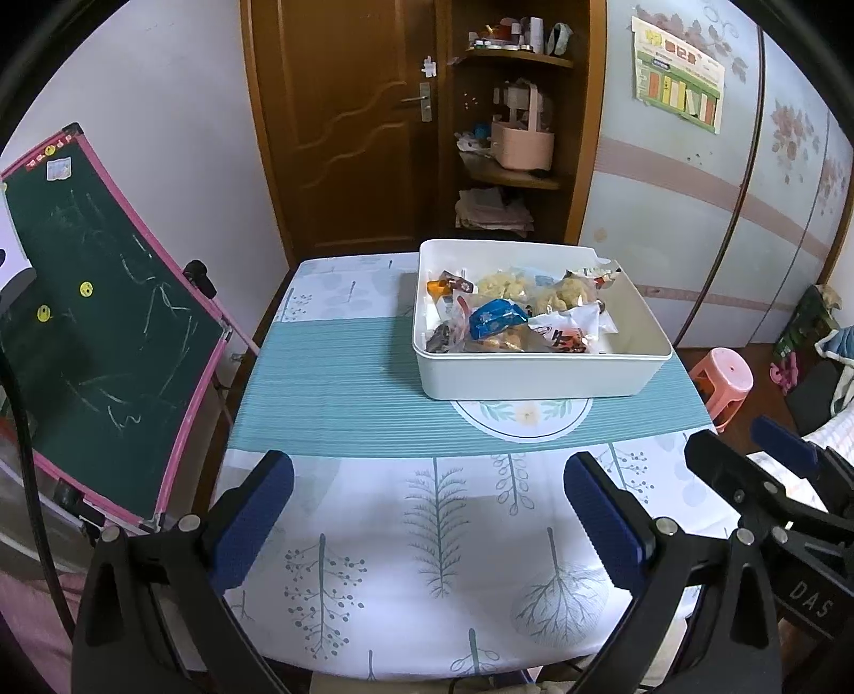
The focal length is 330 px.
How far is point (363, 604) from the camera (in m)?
0.234
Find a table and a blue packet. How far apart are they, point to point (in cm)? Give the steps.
Table: at (427, 560), depth ≈ 26.4 cm
Blue packet: at (494, 316), depth ≈ 37.6 cm
Difference in the image plane ≈ 24.9 cm
Depth difference = 37.6 - 26.4 = 11.2 cm
Total distance = √(difference in the image plane² + depth difference²) = √(24.9² + 11.2²) = 27.3 cm
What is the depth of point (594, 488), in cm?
8.5
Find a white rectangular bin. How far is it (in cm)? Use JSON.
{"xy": [539, 381], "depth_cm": 34.4}
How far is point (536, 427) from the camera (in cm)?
35.5
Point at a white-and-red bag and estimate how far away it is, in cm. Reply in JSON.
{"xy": [569, 328], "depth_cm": 36.0}
